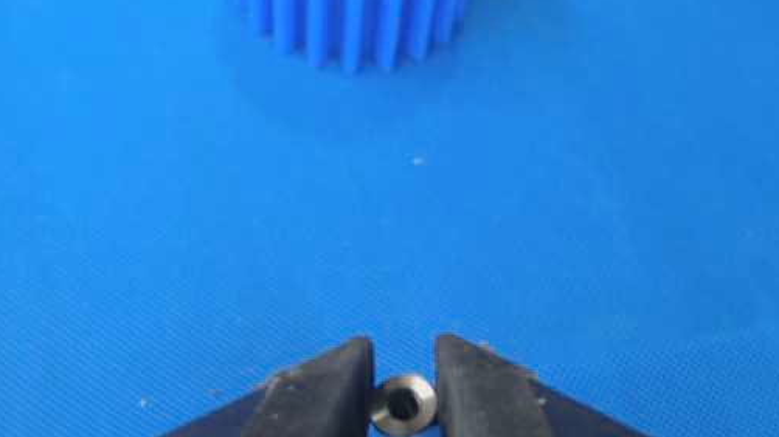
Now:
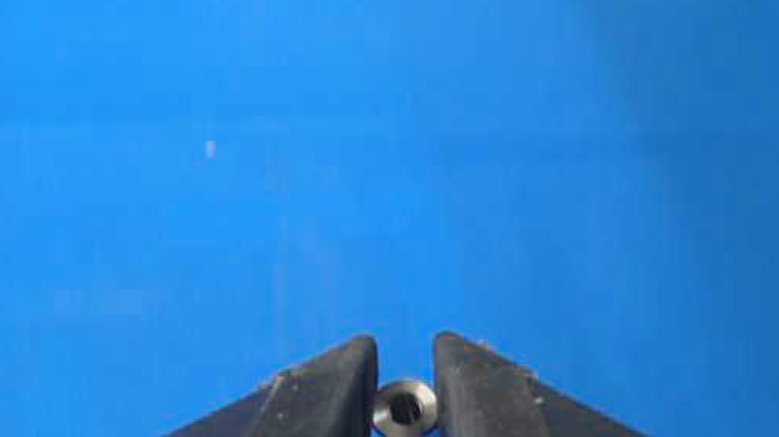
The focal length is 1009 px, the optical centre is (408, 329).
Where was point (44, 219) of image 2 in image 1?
out of view
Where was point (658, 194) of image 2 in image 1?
out of view
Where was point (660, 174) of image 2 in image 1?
out of view
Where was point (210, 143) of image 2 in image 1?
out of view
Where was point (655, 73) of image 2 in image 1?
out of view
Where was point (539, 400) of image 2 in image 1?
on the gripper
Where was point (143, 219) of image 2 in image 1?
out of view
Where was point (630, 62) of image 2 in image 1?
out of view
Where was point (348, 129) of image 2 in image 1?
out of view
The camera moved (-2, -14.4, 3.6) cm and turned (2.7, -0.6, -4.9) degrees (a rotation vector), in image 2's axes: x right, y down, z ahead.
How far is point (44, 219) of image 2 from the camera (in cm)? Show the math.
In image 1: out of view, so can't triangulate
Depth ≈ 26.6 cm
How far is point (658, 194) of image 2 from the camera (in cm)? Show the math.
In image 1: out of view, so can't triangulate
Depth ≈ 28.0 cm
